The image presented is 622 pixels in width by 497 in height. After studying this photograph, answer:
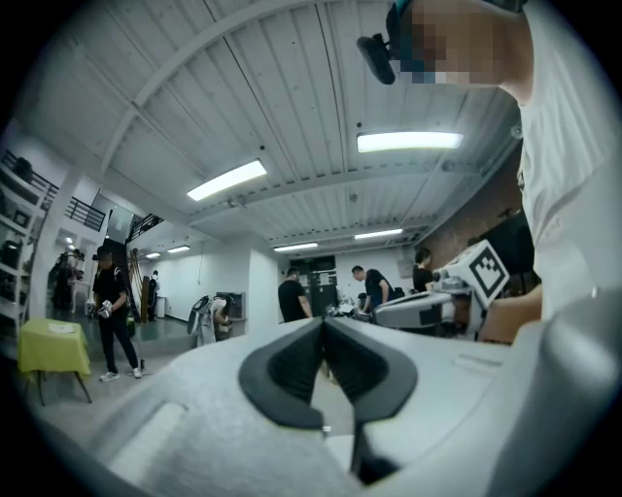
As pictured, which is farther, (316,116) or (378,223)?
(378,223)

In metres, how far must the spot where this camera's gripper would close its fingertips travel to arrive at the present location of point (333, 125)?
2.01

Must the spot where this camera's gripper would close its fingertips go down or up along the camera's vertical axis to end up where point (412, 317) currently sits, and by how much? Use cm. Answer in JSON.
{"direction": "down", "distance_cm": 5.3}

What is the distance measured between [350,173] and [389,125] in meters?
0.89

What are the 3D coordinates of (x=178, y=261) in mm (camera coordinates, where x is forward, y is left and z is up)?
(3903, 4651, -495)

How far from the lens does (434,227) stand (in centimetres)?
347.7

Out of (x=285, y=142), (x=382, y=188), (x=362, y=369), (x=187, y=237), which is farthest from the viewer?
(x=187, y=237)

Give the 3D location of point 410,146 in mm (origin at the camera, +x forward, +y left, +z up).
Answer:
(1261, -1053, 1121)

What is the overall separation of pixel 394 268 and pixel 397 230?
202.8 cm

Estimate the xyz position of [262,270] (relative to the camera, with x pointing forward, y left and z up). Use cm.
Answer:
(394.0, 146.6, -65.4)

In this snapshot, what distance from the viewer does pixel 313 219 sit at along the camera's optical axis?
3.59 m

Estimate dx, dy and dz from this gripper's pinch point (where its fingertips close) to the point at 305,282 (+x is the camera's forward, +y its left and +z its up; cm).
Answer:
(520.6, 36.4, -127.9)

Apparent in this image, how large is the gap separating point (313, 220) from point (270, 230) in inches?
48.30

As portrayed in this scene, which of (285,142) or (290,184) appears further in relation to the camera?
(290,184)

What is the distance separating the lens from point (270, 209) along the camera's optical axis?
3.00 metres

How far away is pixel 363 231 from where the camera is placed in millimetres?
4018

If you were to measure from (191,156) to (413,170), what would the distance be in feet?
10.87

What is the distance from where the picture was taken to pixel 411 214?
3526mm

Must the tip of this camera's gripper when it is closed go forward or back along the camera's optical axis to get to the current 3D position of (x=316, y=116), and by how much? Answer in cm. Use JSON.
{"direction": "forward", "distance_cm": 121.5}

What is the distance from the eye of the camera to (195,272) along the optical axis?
147.35 inches

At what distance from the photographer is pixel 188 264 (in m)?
3.86

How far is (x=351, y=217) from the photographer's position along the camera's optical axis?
361.9 centimetres

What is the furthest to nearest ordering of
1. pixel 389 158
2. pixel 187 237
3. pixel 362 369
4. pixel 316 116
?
pixel 187 237
pixel 389 158
pixel 316 116
pixel 362 369

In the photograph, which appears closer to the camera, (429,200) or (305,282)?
(429,200)

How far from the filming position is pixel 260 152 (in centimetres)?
170.9

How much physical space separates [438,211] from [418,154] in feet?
8.30

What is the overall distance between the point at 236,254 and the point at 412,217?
197.93 inches
